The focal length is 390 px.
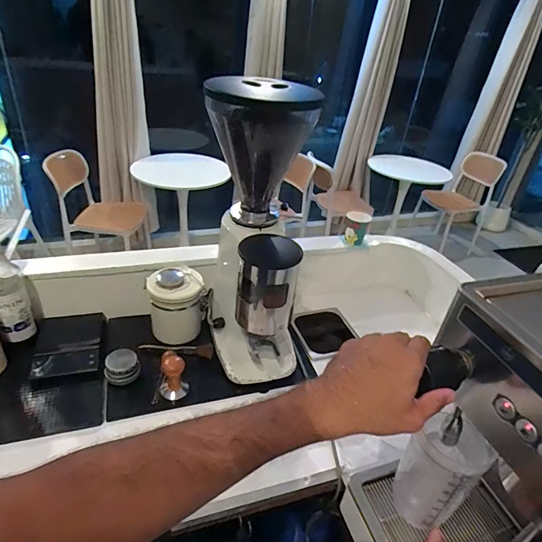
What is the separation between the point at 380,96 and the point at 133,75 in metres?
1.45

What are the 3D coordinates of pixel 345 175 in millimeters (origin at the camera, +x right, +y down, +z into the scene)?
(483, -623, 2531)

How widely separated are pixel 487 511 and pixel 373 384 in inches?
15.34

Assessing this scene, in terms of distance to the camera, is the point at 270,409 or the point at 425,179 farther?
the point at 425,179

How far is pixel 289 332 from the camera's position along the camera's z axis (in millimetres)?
896

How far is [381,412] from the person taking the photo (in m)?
0.33

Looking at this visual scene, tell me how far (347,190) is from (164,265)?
1.93 m

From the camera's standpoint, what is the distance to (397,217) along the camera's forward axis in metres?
2.77

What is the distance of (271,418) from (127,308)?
69.0cm

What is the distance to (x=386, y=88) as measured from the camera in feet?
7.54

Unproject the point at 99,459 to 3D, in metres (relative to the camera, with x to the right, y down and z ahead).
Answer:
(-0.128, 0.140, 0.289)

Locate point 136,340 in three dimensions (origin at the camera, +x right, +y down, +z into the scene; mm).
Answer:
(-301, 155, 870)

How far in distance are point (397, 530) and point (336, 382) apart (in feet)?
1.13

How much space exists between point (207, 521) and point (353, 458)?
0.913ft

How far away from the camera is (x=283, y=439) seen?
31.2 centimetres

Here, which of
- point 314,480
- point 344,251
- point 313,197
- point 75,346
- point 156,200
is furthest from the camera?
point 313,197

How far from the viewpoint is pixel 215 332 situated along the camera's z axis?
0.86 meters

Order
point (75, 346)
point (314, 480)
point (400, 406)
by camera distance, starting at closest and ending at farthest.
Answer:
point (400, 406), point (314, 480), point (75, 346)

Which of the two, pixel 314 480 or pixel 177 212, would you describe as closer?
pixel 314 480

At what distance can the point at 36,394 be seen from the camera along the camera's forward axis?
761 millimetres

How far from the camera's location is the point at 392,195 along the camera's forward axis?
105.84 inches

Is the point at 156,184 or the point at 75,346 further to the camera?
the point at 156,184

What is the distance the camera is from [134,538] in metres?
0.29
